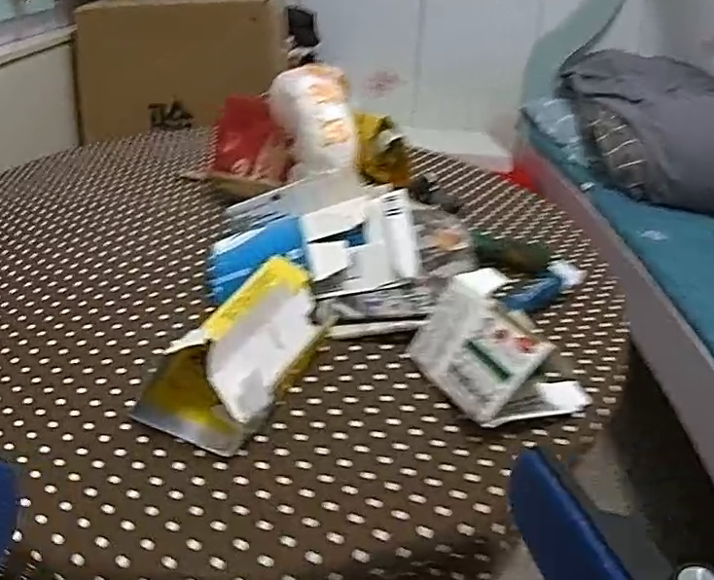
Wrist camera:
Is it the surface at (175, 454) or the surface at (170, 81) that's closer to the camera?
the surface at (175, 454)

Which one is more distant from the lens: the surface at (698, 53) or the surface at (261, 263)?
the surface at (698, 53)

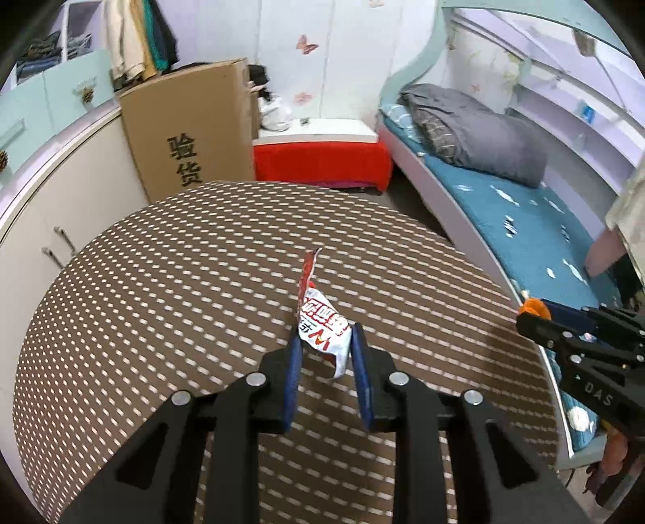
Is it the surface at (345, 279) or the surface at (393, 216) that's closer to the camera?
the surface at (345, 279)

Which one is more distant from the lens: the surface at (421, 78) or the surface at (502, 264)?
the surface at (421, 78)

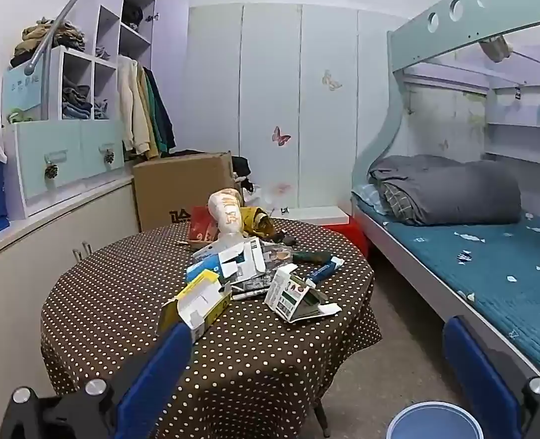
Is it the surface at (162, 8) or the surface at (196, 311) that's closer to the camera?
the surface at (196, 311)

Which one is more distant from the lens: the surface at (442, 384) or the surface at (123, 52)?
the surface at (123, 52)

